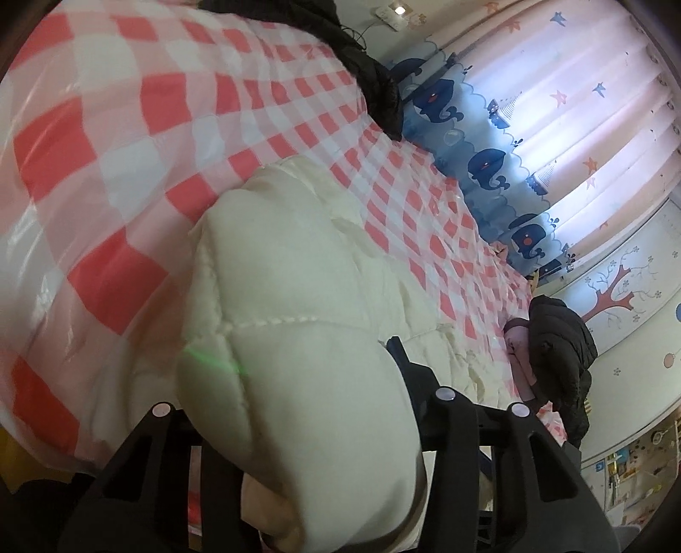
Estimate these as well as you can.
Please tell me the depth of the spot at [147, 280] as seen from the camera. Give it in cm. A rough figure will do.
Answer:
14 centimeters
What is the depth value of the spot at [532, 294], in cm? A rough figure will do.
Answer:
126 centimeters
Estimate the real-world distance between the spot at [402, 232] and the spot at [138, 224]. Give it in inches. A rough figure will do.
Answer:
21 inches
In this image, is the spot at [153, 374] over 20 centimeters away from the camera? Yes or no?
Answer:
no
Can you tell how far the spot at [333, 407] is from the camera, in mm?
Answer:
54 millimeters
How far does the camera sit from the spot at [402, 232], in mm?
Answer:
572 millimeters
